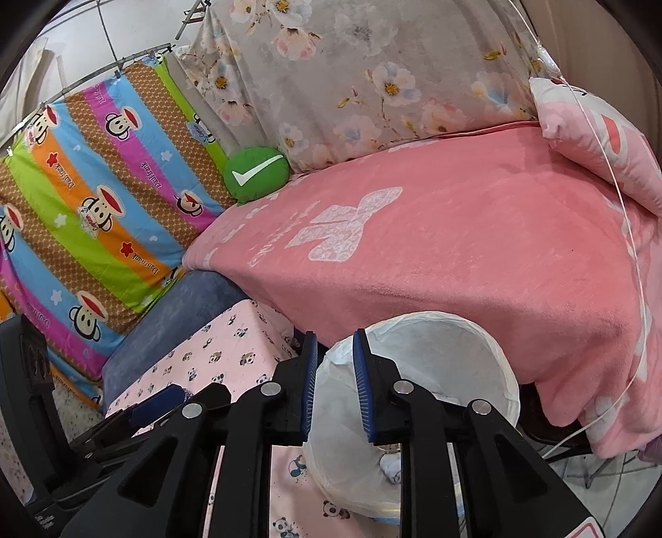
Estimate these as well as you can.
In three-dimensional space, how far apart are the spot at (x=509, y=406) and the spot at (x=210, y=341)? I need it in cm. Round it. Answer: around 55cm
What distance is the spot at (x=404, y=323) from the camera at? I need it in cm. Round it. Answer: around 32cm
Checking: how far is the spot at (x=318, y=291) from my camera right now? I need it in cm. Round it. Answer: around 47cm
